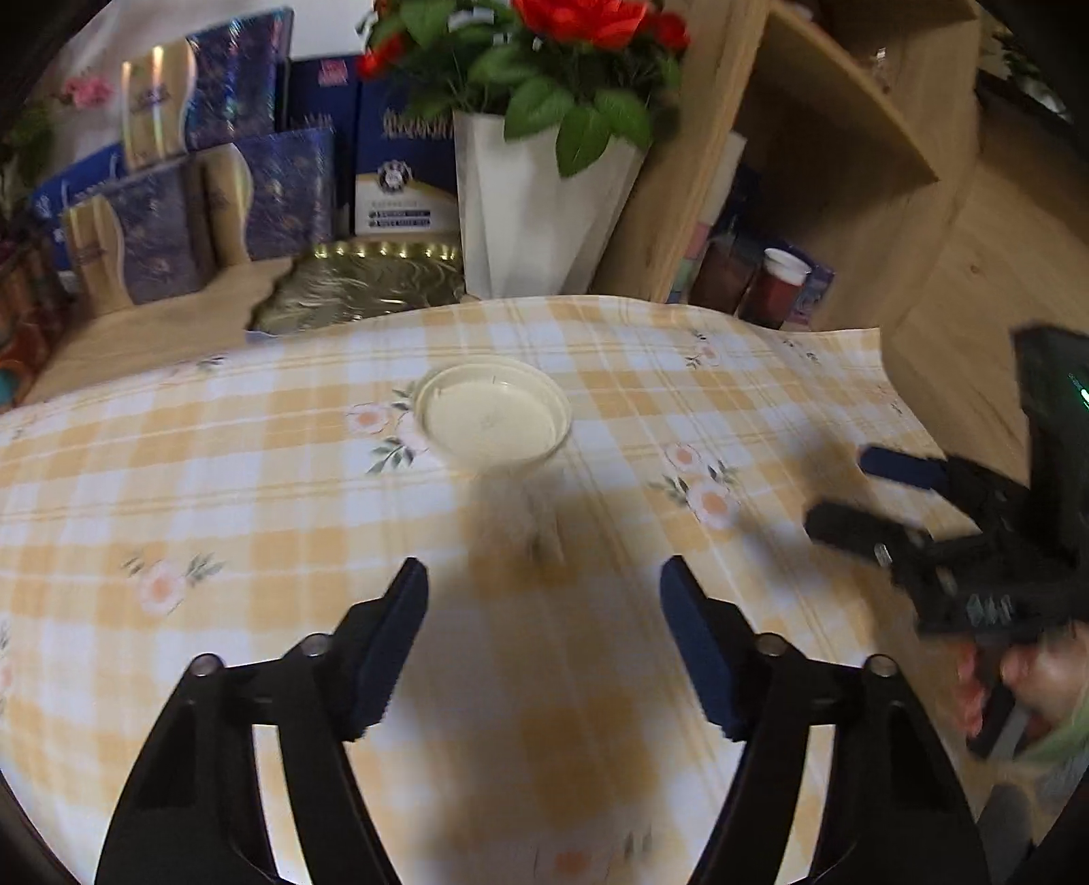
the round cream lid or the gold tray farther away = The gold tray
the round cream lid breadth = 9.5 centimetres
